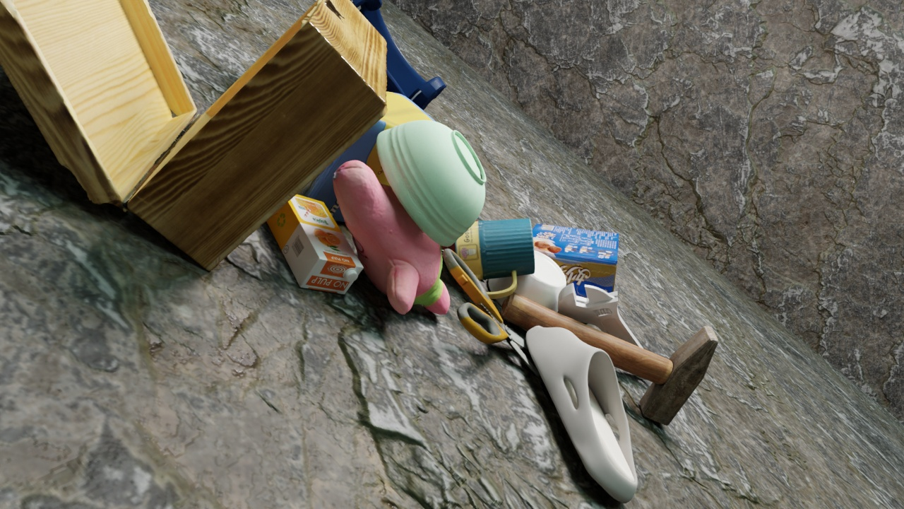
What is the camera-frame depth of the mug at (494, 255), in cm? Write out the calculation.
Edges: (455, 250), (533, 250)
Real size parallel to the image plane ≈ 10.9 cm
Apparent size = 533 - 455 = 78 px
Focal length ≈ 650 px
Depth = focal length * real size / apparent size = 650 * 10.9 / 78 = 90.8 cm
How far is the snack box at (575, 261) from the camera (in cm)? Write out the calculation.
Edges: (533, 245), (618, 245)
Real size parallel to the image plane ≈ 14.6 cm
Apparent size = 618 - 533 = 85 px
Depth = focal length * real size / apparent size = 650 * 14.6 / 85 = 111.6 cm
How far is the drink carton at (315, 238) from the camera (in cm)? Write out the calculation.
Edges: (294, 196), (345, 293)
Real size parallel to the image plane ≈ 11.9 cm
Apparent size = sqrt((345 - 294)^2 + (293 - 196)^2) = 110 px
Depth = focal length * real size / apparent size = 650 * 11.9 / 110 = 70.3 cm
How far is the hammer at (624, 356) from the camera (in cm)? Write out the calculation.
Edges: (501, 314), (715, 349)
Real size parallel to the image plane ≈ 30.6 cm
Apparent size = sqrt((715 - 501)^2 + (349 - 314)^2) = 217 px
Depth = focal length * real size / apparent size = 650 * 30.6 / 217 = 91.7 cm
